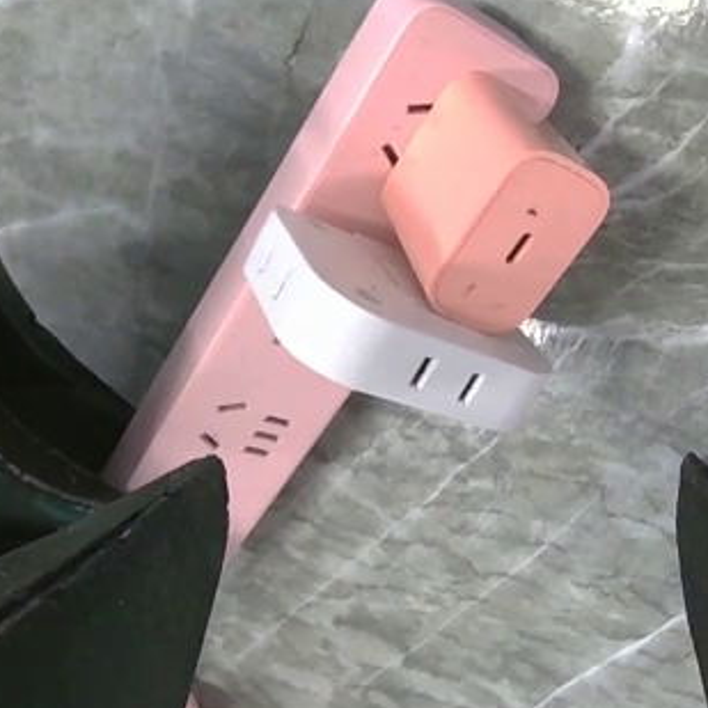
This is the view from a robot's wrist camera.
Which direction, left or right, would a camera pan that heads away from the pink socket strip? right
Would shoving the pink socket strip rightward bring it closer to the middle of the picture? yes
